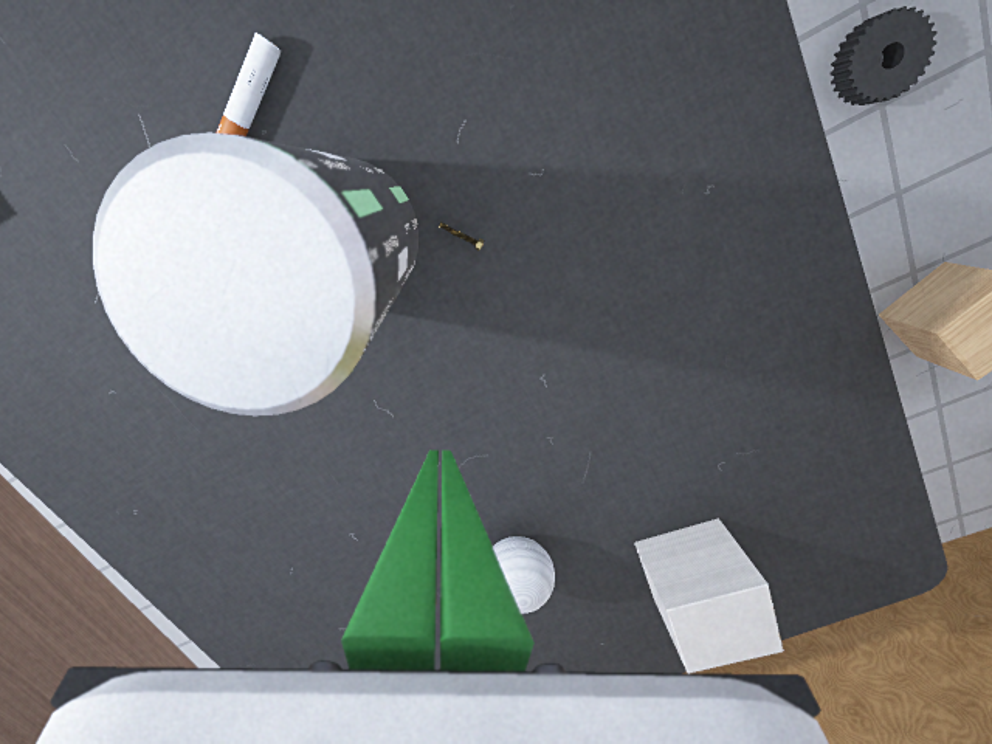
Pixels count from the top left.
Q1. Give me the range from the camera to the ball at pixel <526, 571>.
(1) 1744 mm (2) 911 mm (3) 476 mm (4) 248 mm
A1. (4) 248 mm

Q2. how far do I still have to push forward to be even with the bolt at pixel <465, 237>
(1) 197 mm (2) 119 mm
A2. (2) 119 mm

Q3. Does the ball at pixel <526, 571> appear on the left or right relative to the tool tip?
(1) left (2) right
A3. (2) right

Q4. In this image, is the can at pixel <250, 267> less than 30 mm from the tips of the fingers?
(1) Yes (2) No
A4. (2) No

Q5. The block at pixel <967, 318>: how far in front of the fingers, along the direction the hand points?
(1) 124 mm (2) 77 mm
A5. (2) 77 mm

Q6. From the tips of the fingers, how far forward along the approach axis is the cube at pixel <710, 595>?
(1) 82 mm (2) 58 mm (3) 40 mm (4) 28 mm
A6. (4) 28 mm

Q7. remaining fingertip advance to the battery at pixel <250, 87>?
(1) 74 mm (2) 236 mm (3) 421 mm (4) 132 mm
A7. (4) 132 mm

